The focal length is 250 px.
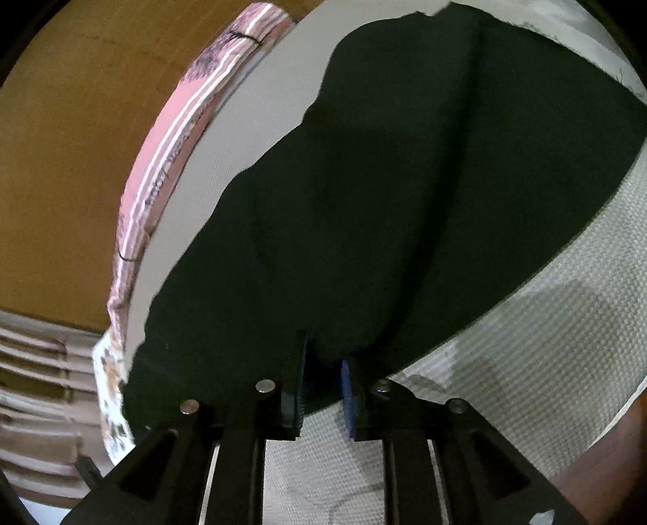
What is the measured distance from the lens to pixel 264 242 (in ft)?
0.547

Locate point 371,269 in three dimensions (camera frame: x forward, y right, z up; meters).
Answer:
(0.116, 0.022, 0.002)

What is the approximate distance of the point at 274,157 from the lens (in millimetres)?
175

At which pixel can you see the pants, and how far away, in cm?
(404, 181), 11.1 cm

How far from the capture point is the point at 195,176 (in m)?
0.352

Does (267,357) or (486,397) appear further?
(267,357)

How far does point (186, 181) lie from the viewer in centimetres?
38.7

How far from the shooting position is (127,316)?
0.656m

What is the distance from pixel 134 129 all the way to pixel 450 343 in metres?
0.743

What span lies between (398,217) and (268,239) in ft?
0.294

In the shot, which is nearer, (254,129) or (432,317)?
(432,317)

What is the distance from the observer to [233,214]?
192mm

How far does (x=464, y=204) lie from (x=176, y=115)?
502mm

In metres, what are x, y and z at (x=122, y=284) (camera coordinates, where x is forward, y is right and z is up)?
(0.562, -0.591, -0.031)

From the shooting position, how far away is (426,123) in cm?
10.3

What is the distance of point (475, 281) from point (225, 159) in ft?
1.003

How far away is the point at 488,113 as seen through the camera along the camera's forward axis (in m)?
0.091
